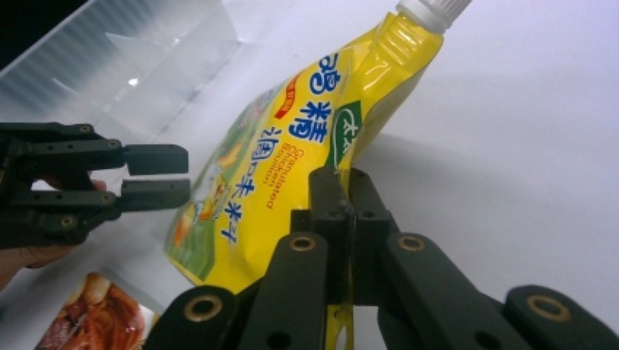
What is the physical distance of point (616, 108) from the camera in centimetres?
16.5

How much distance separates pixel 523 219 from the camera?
153 millimetres

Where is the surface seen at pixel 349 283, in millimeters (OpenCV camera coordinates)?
(11, 28, 82)

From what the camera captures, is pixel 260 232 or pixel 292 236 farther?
pixel 260 232

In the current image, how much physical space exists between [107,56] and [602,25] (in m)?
0.46

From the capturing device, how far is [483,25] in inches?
9.37

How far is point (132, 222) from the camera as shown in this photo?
259 mm

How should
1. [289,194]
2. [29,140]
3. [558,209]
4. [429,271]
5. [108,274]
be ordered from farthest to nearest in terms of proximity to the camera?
[108,274]
[29,140]
[558,209]
[289,194]
[429,271]

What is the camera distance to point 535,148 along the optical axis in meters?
0.17

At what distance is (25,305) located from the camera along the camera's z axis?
0.826ft

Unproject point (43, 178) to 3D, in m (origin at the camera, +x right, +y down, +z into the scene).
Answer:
(-0.173, 0.003, 0.205)

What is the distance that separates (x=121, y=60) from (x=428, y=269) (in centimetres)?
43.4

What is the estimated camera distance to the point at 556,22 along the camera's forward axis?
21.4cm

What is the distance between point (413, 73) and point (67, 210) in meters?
0.19

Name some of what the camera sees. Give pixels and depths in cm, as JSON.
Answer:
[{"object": "white mat", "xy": [511, 110], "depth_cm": 18.8}, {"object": "yellow pouch", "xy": [292, 146], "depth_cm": 13.2}]

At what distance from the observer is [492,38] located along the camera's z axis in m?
0.23

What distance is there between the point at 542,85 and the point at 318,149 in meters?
0.16

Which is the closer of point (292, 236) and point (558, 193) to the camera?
point (292, 236)
